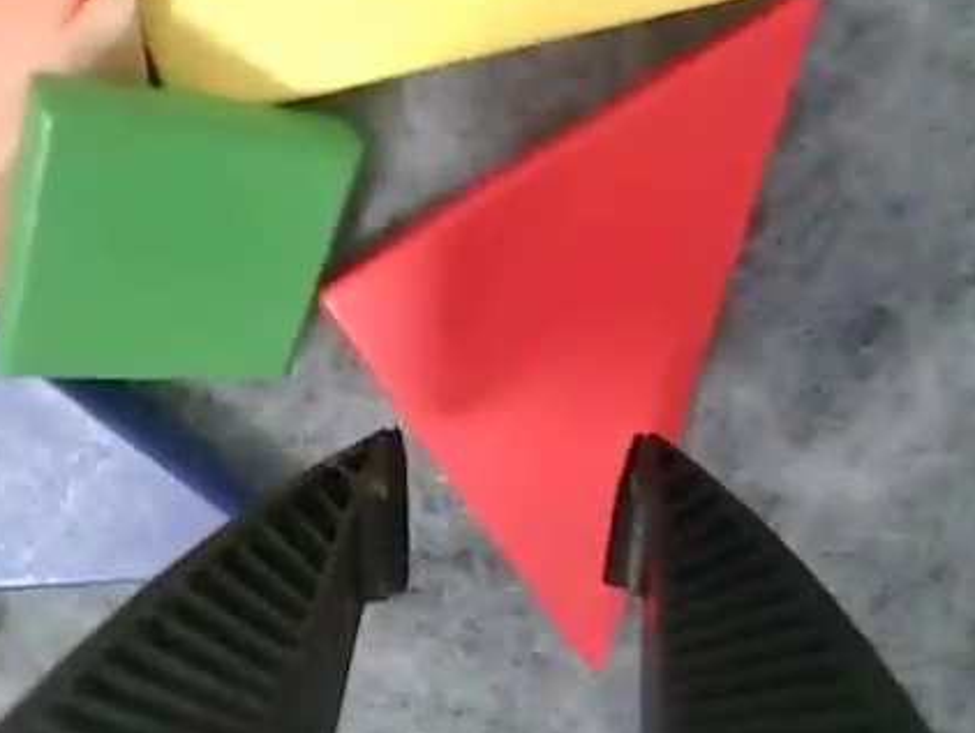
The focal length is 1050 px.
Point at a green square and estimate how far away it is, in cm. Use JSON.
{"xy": [176, 213], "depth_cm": 11.3}
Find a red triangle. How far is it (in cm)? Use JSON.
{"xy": [530, 324], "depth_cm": 13.0}
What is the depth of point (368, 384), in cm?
14.1
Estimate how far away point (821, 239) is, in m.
0.131
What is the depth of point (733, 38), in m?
0.116
